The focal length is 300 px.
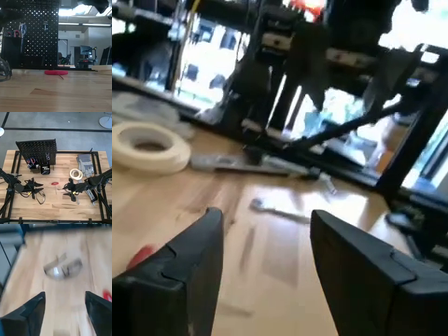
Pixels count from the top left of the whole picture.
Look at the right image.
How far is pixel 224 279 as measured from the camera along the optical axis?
314 mm

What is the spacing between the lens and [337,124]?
2.194 ft

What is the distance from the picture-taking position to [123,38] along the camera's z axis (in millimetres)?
2170

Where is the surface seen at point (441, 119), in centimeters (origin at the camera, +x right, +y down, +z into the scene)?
(29.5, -8.9, 61.2)

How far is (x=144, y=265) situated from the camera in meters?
0.062

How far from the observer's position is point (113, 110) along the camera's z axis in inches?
20.24

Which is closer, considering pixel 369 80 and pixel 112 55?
pixel 369 80

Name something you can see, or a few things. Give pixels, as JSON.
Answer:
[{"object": "white tape roll", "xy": [148, 146]}]

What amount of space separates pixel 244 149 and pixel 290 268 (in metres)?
0.297

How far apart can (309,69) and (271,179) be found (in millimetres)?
290

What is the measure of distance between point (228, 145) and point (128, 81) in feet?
1.113

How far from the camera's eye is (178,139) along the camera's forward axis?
484 millimetres

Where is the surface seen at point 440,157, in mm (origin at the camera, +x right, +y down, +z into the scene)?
(1562, -105, 3253)

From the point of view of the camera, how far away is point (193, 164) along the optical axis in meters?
0.490

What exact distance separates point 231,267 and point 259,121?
41.8cm

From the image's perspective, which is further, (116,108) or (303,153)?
(303,153)

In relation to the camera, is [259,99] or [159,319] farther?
[259,99]

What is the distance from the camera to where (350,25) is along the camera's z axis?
0.305 meters
